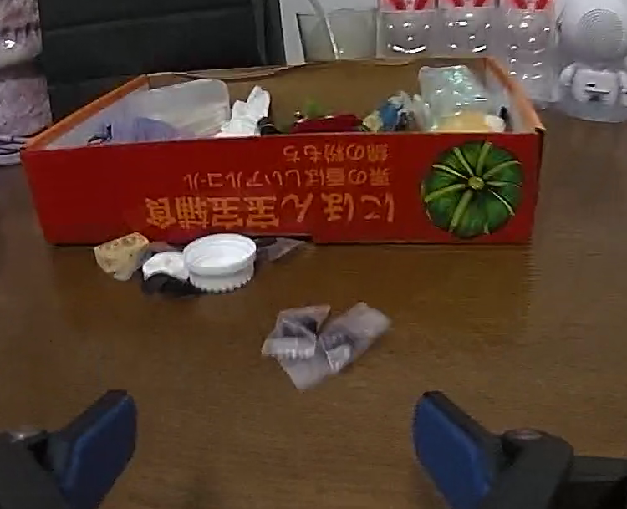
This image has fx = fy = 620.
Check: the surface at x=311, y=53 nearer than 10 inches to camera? No
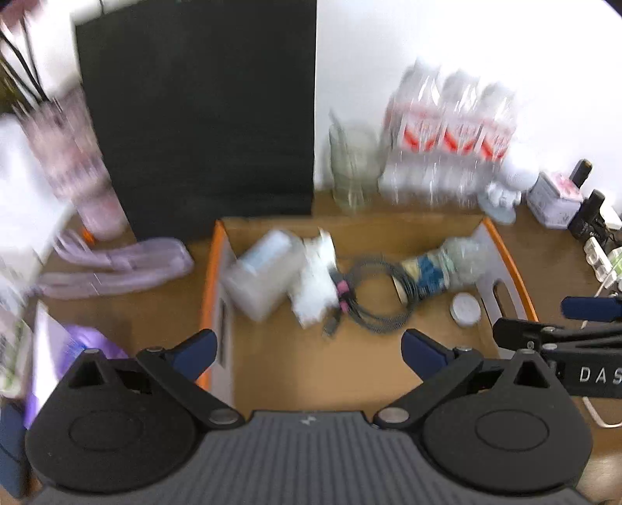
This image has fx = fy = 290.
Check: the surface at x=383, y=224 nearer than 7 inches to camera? No
